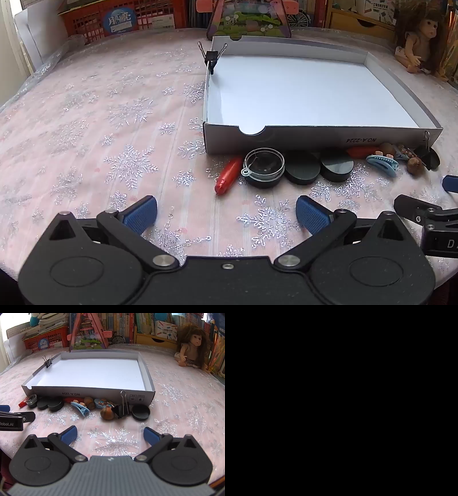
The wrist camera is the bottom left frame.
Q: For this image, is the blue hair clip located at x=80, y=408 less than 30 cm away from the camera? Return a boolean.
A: True
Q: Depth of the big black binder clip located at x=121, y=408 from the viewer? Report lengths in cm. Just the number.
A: 16.9
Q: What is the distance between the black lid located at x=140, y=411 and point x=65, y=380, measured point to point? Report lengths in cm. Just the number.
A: 20.4
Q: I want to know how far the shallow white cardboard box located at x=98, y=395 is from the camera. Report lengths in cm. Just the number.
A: 18.9
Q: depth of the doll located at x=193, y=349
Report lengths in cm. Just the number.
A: 34.3
